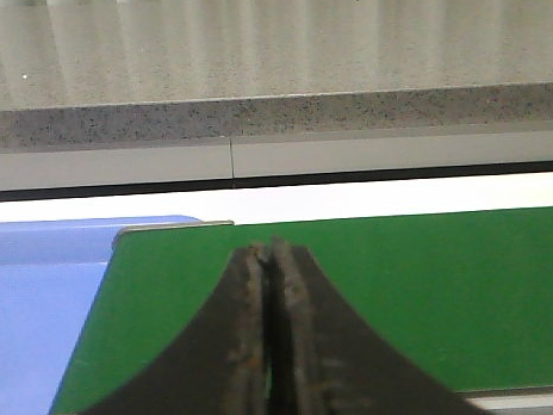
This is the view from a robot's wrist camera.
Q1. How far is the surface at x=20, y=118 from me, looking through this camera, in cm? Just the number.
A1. 54.3

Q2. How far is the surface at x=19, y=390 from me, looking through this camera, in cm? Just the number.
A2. 36.3

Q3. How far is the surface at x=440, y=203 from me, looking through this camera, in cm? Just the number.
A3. 54.3

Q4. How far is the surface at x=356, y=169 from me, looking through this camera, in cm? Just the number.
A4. 59.7

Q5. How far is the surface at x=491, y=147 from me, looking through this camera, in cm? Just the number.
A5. 58.8

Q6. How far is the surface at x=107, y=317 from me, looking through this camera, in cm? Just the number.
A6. 31.6

